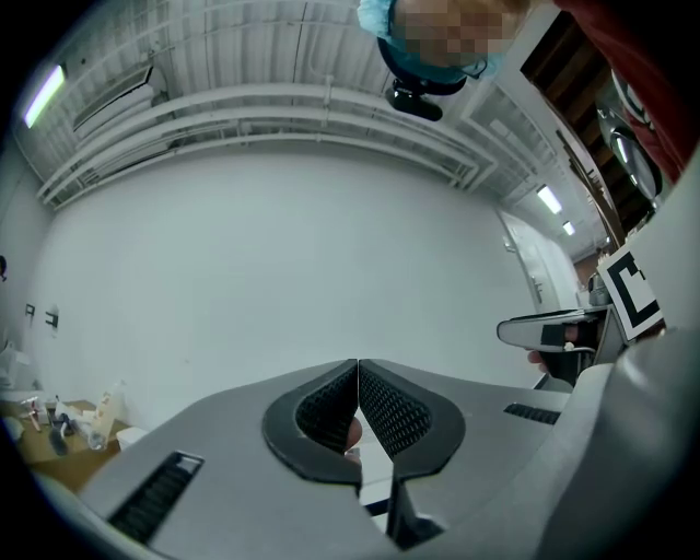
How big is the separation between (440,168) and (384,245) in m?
1.154

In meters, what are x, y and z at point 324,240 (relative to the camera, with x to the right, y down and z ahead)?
(-0.138, -0.204, 0.849)

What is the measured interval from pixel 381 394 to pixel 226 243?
0.936 metres

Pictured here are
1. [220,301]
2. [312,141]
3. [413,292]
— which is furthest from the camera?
[312,141]

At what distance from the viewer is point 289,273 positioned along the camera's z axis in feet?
2.416

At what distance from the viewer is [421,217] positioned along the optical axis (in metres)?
1.124

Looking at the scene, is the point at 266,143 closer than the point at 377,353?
No

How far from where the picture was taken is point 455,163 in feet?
4.468

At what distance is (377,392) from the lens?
0.084 metres

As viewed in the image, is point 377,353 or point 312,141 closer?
point 377,353

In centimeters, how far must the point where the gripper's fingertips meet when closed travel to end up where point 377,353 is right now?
64.8

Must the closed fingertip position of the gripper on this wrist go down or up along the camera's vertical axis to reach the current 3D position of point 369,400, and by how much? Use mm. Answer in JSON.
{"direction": "down", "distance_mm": 25}

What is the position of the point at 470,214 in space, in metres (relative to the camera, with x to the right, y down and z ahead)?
(1.192, -0.635, 1.369)

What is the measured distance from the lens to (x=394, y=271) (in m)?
0.876

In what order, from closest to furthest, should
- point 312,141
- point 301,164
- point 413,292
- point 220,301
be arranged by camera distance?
point 220,301, point 413,292, point 301,164, point 312,141

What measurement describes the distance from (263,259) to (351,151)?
1262mm

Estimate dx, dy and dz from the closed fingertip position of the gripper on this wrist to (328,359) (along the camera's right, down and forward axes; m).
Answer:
(-0.097, 0.275, 0.520)

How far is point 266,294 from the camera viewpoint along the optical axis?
0.675 meters

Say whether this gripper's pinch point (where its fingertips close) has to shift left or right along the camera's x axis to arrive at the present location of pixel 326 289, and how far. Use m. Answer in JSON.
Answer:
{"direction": "left", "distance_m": 0.118}

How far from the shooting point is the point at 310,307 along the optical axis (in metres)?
0.699

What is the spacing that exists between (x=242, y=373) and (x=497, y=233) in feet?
7.701

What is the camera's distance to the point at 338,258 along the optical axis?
827mm

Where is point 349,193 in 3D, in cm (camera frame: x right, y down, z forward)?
(-0.7, -57.8, 103.7)

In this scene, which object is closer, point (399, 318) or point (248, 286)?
point (248, 286)

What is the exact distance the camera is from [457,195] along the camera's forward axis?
1.454 metres

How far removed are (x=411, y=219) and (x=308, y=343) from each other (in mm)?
1014

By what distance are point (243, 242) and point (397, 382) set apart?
90.3 centimetres
